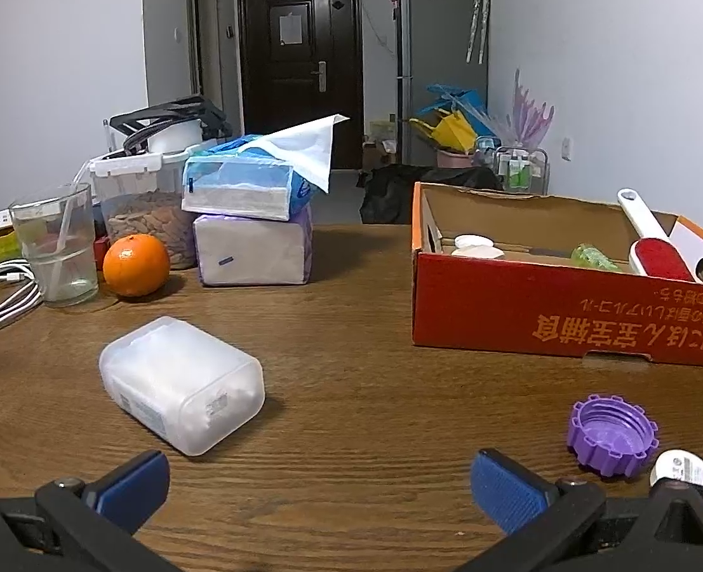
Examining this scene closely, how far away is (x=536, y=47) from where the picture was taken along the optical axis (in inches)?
76.11

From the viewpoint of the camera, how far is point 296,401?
0.279 metres

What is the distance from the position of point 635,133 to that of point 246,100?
3.910m

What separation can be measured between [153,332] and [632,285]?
1.036 feet

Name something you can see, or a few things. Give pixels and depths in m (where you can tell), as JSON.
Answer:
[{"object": "food container", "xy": [143, 211], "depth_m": 0.447}, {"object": "glass", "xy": [56, 243]}, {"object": "disc", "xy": [683, 470]}, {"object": "translucent plastic box", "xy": [181, 381], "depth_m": 0.238}, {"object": "cap", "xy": [613, 435]}]

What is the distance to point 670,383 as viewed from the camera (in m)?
0.289

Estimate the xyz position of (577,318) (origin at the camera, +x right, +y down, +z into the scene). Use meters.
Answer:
(0.159, 0.019, 0.306)

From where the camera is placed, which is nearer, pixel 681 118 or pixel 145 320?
pixel 145 320

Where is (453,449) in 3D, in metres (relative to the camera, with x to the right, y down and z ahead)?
(0.056, 0.087, 0.242)

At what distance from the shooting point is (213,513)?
20.0cm

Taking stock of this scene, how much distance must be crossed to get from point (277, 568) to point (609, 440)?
0.189 metres

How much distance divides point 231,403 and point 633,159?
148.1 centimetres

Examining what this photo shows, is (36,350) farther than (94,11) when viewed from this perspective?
No

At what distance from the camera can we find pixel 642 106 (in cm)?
118.1

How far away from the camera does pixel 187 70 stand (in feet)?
9.805

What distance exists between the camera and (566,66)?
167.1 centimetres

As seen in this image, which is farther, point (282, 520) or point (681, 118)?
point (681, 118)

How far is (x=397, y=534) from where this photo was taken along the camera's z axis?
191mm
